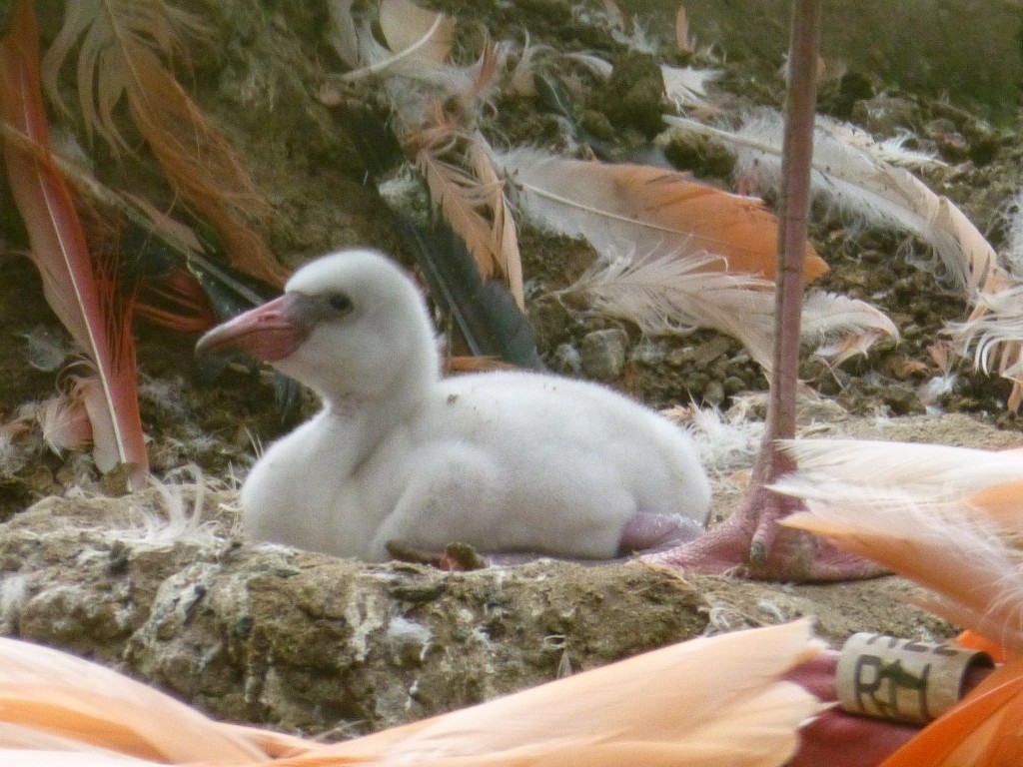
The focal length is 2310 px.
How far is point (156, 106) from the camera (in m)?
0.847
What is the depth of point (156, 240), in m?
0.840
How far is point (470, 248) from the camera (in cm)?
76.0
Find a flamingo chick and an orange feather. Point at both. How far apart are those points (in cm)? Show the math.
Flamingo chick: pixel (446, 438), depth ≈ 60.4 cm
Orange feather: pixel (651, 214), depth ≈ 75.9 cm
Difference in the image plane ≈ 9.5 cm
Depth difference = 75.9 - 60.4 = 15.5 cm
Distance = sqrt(difference in the image plane^2 + depth difference^2) = sqrt(9.5^2 + 15.5^2) = 18.2 cm
